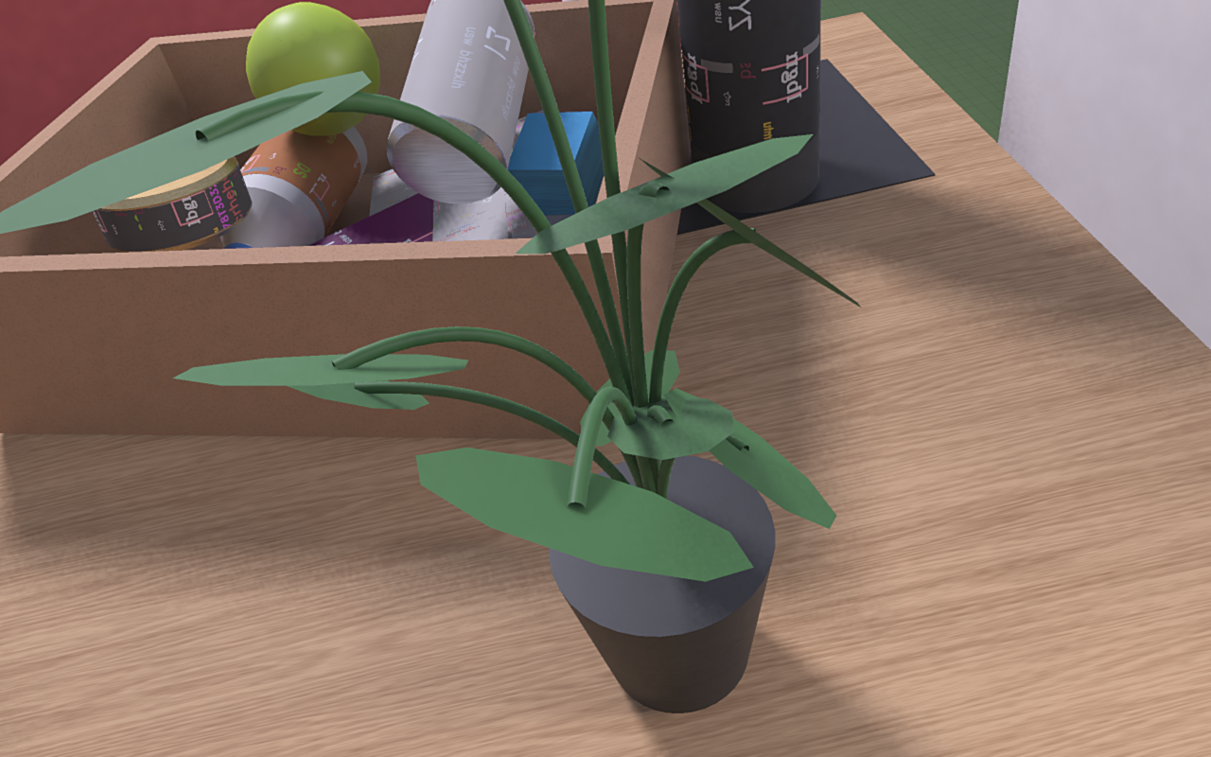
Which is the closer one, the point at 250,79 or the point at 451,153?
the point at 451,153

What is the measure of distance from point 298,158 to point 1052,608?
1.685ft

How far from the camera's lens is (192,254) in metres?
0.471

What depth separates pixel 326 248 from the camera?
1.499 feet

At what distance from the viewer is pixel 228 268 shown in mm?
460

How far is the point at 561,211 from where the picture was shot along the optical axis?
561mm

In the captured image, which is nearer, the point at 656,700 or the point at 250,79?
the point at 656,700

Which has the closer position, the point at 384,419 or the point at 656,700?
the point at 656,700

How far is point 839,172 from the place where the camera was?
0.664 meters

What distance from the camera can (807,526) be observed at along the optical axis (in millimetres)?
445

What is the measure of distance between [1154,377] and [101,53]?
1.095m

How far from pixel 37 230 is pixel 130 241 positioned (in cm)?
10.8

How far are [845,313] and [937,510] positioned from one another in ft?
0.495

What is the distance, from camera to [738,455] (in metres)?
0.267

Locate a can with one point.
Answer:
(178, 212)

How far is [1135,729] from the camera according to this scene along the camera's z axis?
1.162 feet

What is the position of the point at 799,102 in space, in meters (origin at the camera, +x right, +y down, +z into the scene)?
(0.123, -0.174, 0.597)

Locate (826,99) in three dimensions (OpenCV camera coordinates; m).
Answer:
(0.174, -0.219, 0.745)
